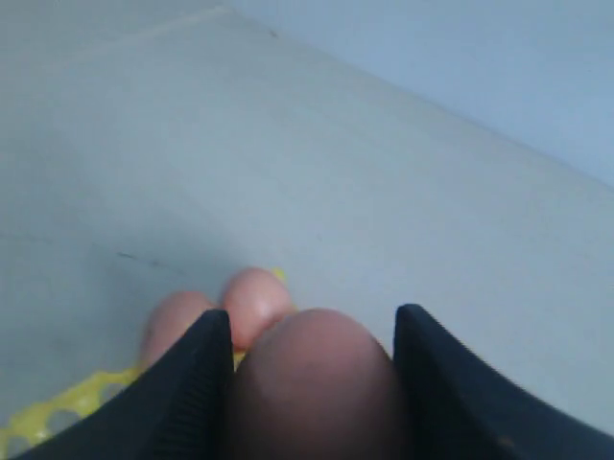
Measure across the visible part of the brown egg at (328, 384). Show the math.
Physical size ≈ 4.0 cm
Endpoints: (232, 384), (399, 384)
Apparent size = 399 - 232 = 167 px
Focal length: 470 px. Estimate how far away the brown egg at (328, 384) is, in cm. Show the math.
Depth = focal length * physical size / apparent size = 470 * 4.0 / 167 = 11.3 cm
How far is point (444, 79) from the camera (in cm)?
49.5
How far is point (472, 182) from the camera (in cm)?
41.8
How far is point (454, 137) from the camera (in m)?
0.470
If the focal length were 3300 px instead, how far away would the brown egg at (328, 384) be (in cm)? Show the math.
Depth = focal length * physical size / apparent size = 3300 * 4.0 / 167 = 79.0 cm
